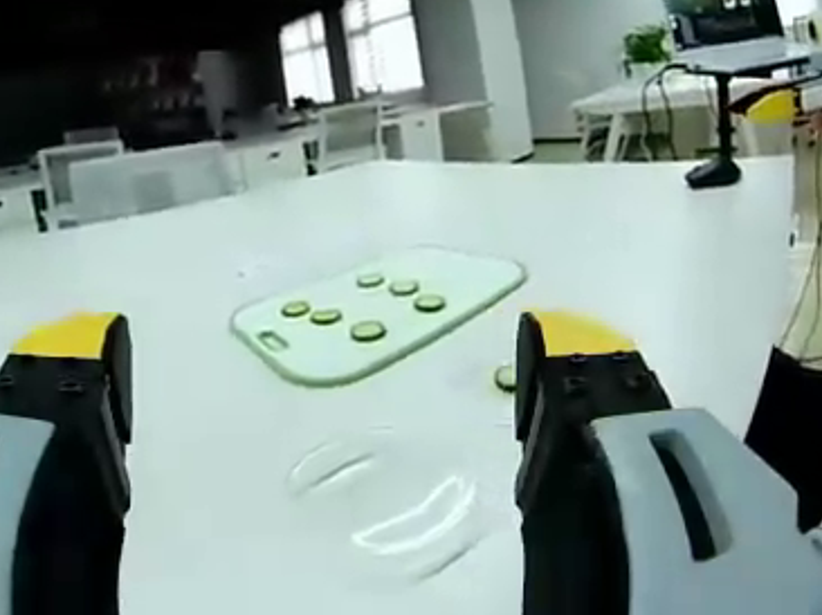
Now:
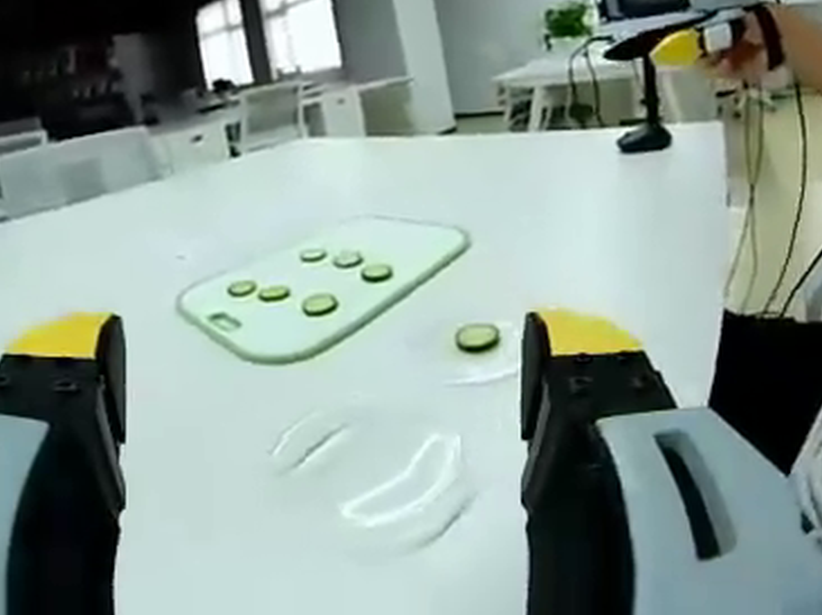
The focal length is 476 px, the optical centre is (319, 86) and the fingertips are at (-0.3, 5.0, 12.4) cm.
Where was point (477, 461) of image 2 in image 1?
[490, 502]
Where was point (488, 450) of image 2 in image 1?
[501, 492]
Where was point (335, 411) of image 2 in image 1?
[365, 439]
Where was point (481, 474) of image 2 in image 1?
[493, 516]
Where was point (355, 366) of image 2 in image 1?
[394, 395]
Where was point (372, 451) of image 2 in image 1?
[396, 482]
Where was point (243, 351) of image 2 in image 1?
[287, 372]
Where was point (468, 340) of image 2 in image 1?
[507, 378]
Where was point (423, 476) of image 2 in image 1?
[436, 513]
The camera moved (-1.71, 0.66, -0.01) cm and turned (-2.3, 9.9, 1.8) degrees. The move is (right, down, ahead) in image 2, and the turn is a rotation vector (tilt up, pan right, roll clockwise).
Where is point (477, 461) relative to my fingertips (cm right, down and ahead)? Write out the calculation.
Match in image 1: (490, 502)
Lens distortion: too large to triangulate
Depth by eye: about 18.1 cm
Right of the camera: about 8.3 cm
Down from the camera: about 19.6 cm
Offset = (right, down, depth) - fingertips = (8.3, 19.6, 18.1) - (-0.3, 5.0, 12.4) = (8.6, 14.6, 5.7) cm
Between the fingers? no
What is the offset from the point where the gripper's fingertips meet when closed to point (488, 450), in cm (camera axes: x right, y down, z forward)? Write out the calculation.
Match in image 1: (501, 492)
Lens distortion: too large to triangulate
Depth by eye: about 18.7 cm
Right of the camera: about 9.1 cm
Down from the camera: about 19.4 cm
Offset = (right, down, depth) - fingertips = (9.1, 19.4, 18.7) - (-0.3, 5.0, 12.4) = (9.4, 14.4, 6.3) cm
Between the fingers? no
